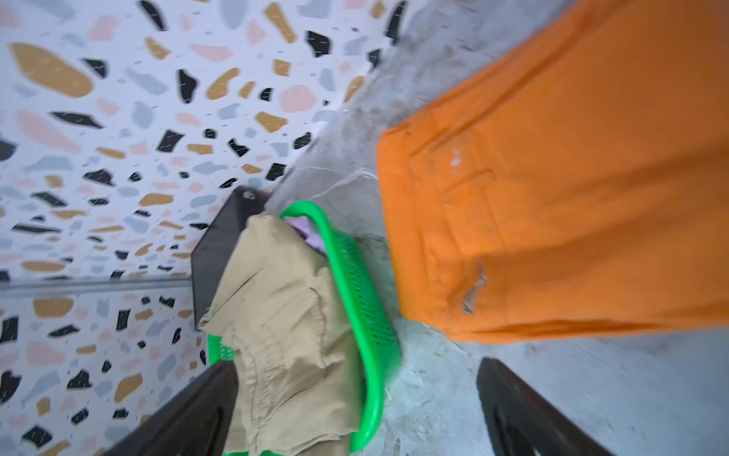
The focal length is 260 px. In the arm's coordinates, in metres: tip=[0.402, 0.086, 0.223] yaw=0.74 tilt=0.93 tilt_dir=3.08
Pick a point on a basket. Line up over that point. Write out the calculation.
Basket: at (368, 331)
Going straight down, the gripper lands at: (486, 319)
Error right in the image ≈ -0.102 m
Error up in the image ≈ -0.020 m
Image right, in the arm's axes = (cos(yaw), sin(yaw)) = (cos(0.74), sin(0.74)) = (0.738, 0.674)
Image up, in the arm's axes = (-sin(yaw), cos(yaw)) = (-0.674, 0.738)
Move = error right × image right + error up × image up = -0.102 × (0.738, 0.674) + (-0.020) × (-0.674, 0.738) = (-0.062, -0.084) m
Target = tip + move = (0.402, 0.086) + (-0.062, -0.084) = (0.340, 0.002) m
Distance to move = √((-0.062)² + (-0.084)²) = 0.104 m
Lined up before moving (within 0.02 m)? 0.104 ≥ 0.02, so no
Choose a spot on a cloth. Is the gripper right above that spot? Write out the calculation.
Cloth: at (555, 181)
Going straight down, the gripper lands at: (486, 319)
Error right in the image ≈ 0.048 m
Error up in the image ≈ 0.102 m
Image right, in the arm's axes = (cos(yaw), sin(yaw)) = (cos(0.74), sin(0.74)) = (0.738, 0.674)
Image up, in the arm's axes = (-sin(yaw), cos(yaw)) = (-0.674, 0.738)
Move = error right × image right + error up × image up = 0.048 × (0.738, 0.674) + 0.102 × (-0.674, 0.738) = (-0.033, 0.108) m
Target = tip + move = (0.402, 0.086) + (-0.033, 0.108) = (0.369, 0.194) m
Distance to move = √((-0.033)² + 0.108²) = 0.113 m
Lined up (within 0.02 m)? 0.113 ≥ 0.02, so no
